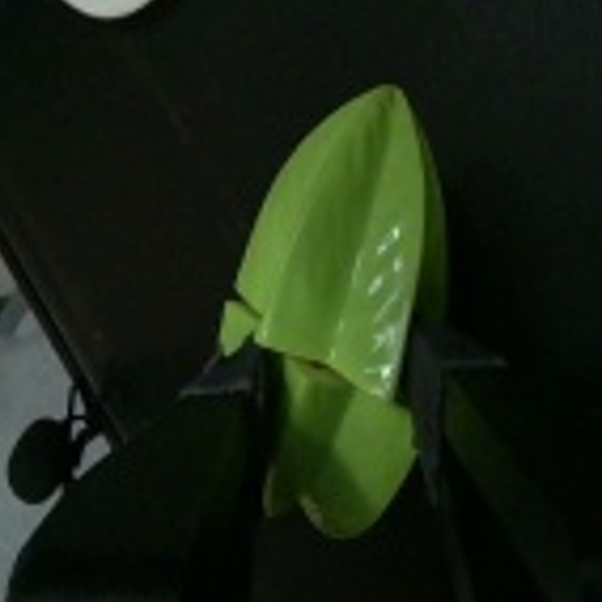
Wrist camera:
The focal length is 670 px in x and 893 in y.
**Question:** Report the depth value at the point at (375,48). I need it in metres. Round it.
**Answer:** approx. 0.20 metres

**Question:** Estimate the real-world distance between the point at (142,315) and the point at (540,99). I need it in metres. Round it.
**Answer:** approx. 0.17 metres

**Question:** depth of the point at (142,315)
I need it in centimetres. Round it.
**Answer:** approx. 28 centimetres

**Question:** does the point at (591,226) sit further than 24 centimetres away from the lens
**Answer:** no

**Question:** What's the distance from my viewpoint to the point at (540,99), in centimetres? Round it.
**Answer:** approx. 17 centimetres

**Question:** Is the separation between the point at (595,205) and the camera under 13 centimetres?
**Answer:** no

